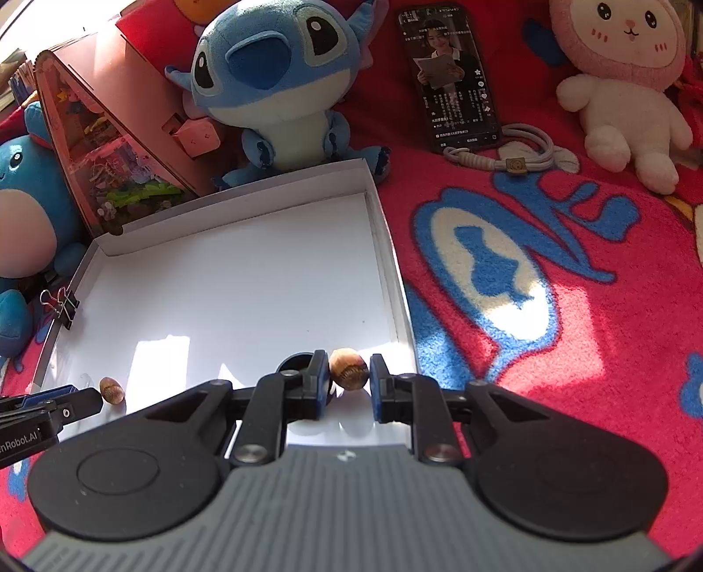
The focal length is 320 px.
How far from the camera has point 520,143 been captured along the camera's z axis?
285 mm

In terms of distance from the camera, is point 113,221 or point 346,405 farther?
point 113,221

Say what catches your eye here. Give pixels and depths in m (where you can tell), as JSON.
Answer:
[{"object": "coiled cable", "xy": [514, 161]}, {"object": "phone", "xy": [448, 75], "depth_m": 0.273}, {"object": "pink rabbit", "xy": [624, 84]}]

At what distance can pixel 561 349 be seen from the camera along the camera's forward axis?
0.526 ft

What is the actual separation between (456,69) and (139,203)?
355 mm

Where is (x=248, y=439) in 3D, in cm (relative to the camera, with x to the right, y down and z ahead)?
(-2.1, 3.4, 6.1)

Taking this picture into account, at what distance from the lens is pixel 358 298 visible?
0.692 ft

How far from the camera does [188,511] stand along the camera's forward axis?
0.124 ft

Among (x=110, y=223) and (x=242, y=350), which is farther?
(x=110, y=223)

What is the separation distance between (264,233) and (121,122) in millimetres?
170

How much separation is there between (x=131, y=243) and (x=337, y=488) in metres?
0.34

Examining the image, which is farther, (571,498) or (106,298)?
(106,298)

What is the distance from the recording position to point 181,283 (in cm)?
25.0

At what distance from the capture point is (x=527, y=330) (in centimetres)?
17.3

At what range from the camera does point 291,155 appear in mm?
265

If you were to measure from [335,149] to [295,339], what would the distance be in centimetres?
16.6

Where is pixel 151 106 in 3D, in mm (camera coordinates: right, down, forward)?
(-192, -170, 246)

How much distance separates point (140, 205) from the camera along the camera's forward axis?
0.29 m
